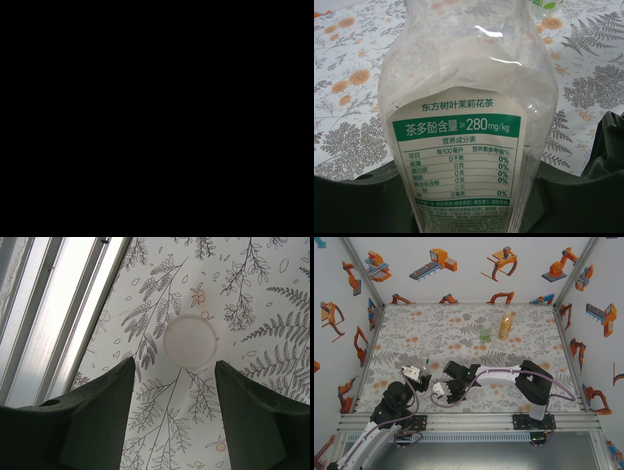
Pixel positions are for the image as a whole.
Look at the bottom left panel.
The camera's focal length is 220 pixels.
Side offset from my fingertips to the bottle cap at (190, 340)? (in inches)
0.5 in to the right
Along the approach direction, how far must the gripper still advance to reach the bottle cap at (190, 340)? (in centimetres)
Around 2.6 cm
